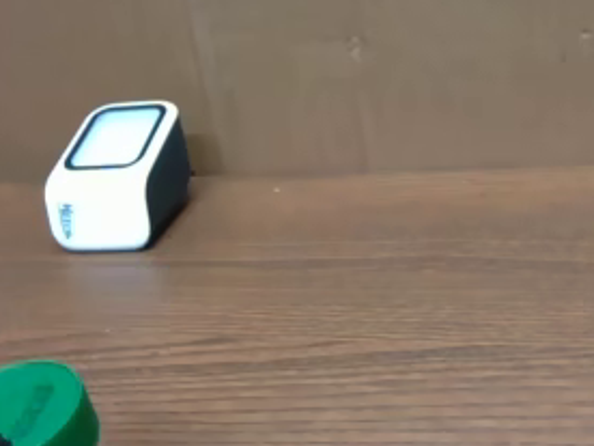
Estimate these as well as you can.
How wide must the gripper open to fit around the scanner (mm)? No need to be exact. ~117 mm
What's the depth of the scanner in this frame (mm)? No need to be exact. ~548 mm
